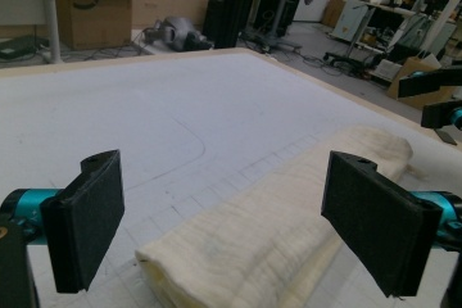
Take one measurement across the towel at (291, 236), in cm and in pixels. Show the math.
Physical span ≈ 7.5 cm
Endpoints: (259, 180), (317, 280)
Apparent span = √((317 − 259)² + (280 − 180)²) = 116 px
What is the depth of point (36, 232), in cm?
7.2
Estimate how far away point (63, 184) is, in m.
0.207
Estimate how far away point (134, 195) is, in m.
0.211
